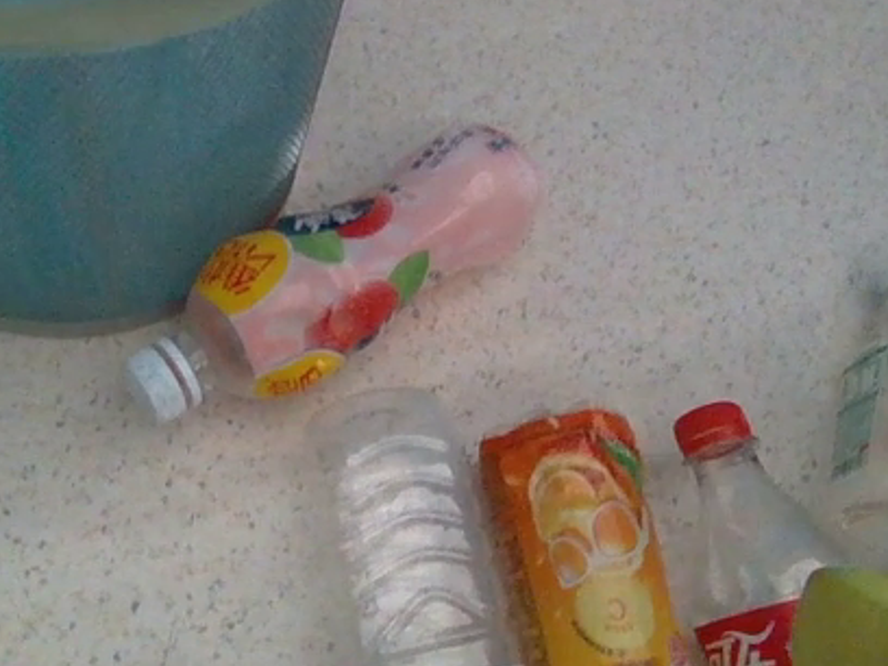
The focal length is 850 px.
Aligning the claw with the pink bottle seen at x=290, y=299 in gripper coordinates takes 0.038 m to the left and 0.076 m down.
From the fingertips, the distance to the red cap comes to 0.308 m.
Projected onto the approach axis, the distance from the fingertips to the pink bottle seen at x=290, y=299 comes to 0.224 m.
